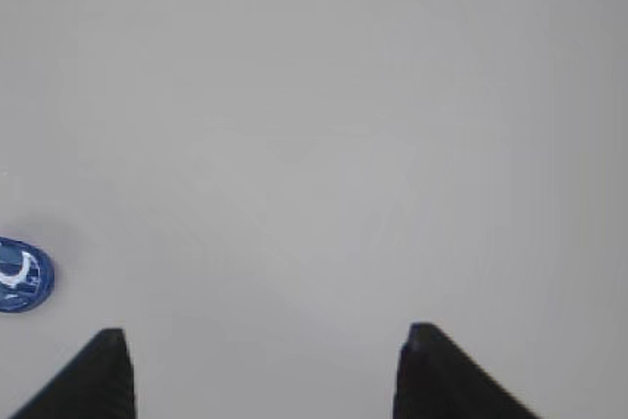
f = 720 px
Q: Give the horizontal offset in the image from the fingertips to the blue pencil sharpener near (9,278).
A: Left by 12.2 centimetres.
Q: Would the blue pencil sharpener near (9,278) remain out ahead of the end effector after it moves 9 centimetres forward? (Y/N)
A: Y.
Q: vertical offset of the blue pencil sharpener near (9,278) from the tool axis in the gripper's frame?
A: Down by 11.3 centimetres.
